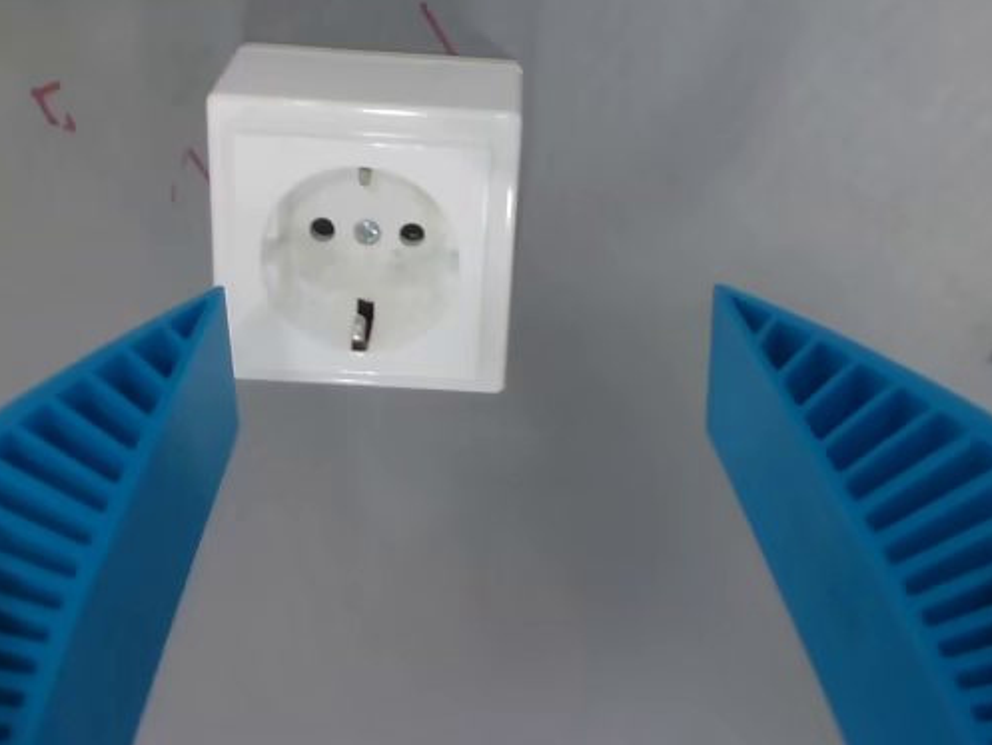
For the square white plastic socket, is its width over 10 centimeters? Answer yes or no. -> no
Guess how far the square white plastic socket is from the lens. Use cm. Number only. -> 23.6
